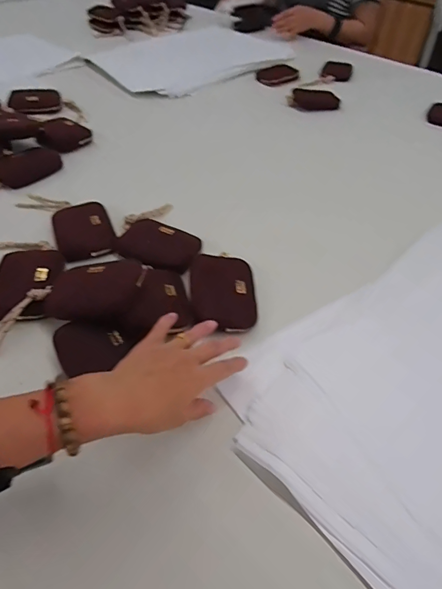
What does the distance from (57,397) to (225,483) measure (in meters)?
0.183

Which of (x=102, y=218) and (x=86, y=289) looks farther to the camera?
(x=102, y=218)

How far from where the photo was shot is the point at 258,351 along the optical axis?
47.2 cm

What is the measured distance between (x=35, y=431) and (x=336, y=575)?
25.9 cm

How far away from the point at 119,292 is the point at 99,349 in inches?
2.65

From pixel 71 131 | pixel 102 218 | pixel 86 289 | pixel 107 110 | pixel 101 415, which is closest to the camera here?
pixel 101 415

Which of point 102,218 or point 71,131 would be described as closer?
point 102,218

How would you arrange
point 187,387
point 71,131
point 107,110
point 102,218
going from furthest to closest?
point 107,110, point 71,131, point 102,218, point 187,387

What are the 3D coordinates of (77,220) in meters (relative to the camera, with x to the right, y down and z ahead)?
(-0.211, -0.109, 0.604)

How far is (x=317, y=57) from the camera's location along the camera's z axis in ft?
3.842

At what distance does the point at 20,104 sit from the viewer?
2.760 feet

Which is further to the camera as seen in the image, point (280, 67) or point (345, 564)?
point (280, 67)

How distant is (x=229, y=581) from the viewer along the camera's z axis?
0.343 metres

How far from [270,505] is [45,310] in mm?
326

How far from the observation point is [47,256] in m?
0.554

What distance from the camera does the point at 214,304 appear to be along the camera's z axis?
501 mm

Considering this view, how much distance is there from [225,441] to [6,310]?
295 mm

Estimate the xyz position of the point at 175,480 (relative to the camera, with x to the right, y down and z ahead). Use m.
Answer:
(-0.043, 0.177, 0.390)

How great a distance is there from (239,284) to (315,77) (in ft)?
2.720

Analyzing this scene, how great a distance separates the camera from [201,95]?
38.83 inches

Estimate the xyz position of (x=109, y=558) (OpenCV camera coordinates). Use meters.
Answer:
(-0.097, 0.228, 0.355)

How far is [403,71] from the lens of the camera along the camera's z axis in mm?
1111

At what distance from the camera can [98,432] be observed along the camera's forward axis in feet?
1.010
